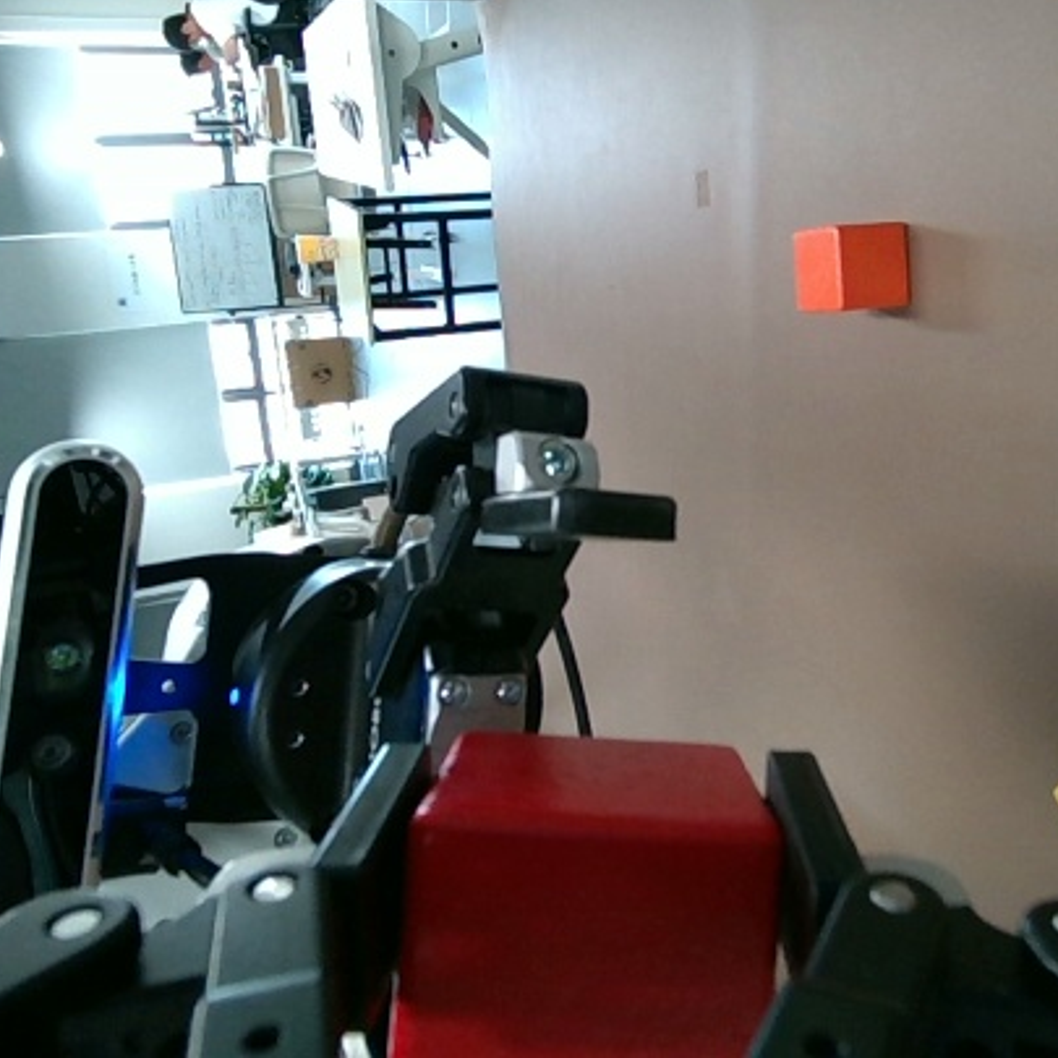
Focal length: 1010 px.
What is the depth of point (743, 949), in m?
0.130
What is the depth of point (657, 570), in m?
1.027
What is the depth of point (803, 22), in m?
0.651
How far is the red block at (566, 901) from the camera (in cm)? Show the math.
Real size ≈ 4.7 cm
Endpoints: (407, 893), (775, 913)
Apparent size = √((775 - 407)² + (913 - 893)²) = 369 px
Depth = focal length × real size / apparent size = 1010 × 4.7 / 369 = 12.9 cm
